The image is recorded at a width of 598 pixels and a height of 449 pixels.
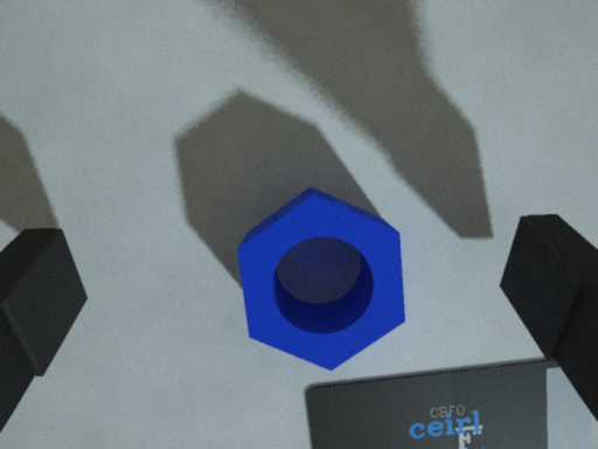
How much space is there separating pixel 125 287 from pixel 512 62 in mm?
123

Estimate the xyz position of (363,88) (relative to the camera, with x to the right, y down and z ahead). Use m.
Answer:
(0.017, -0.036, 0.114)

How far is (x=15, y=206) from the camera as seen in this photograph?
119 mm

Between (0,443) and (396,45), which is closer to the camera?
(396,45)

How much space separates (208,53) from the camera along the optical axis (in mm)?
112

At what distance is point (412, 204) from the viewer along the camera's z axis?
0.120m

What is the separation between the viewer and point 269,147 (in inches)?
4.61

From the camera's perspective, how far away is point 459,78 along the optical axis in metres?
0.114

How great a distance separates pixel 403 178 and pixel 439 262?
0.088ft

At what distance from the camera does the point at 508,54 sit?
4.45 inches

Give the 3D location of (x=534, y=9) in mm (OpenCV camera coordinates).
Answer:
(61, -55, 111)

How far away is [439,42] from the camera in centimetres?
11.2

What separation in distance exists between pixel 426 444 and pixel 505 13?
12.6cm

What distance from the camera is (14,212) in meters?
0.120

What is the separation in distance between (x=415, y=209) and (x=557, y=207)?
0.132 feet
